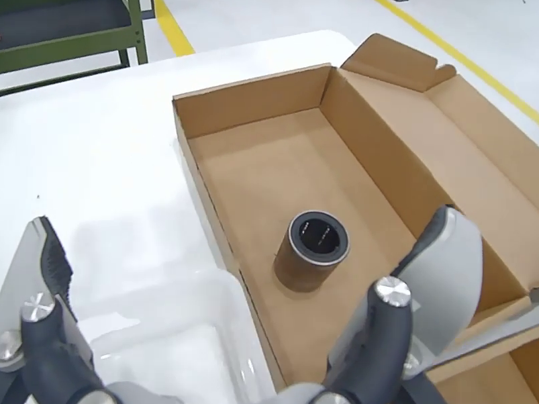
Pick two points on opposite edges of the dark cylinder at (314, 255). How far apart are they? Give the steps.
True span ≈ 4.7 cm
Opposite edges: (287, 231), (331, 271)
Span in pixels = √((331 - 287)² + (271 - 231)²) = 59 px
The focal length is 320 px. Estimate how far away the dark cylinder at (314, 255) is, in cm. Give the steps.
Distance from the camera = focal length × true span / span in pixels = 320 × 4.7 / 59 = 25.5 cm
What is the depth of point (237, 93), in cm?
38.3
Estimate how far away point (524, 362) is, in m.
0.257
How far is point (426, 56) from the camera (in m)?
0.437
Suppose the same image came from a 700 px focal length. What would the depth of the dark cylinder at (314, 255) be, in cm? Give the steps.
Distance from the camera = focal length × true span / span in pixels = 700 × 4.7 / 59 = 55.8 cm
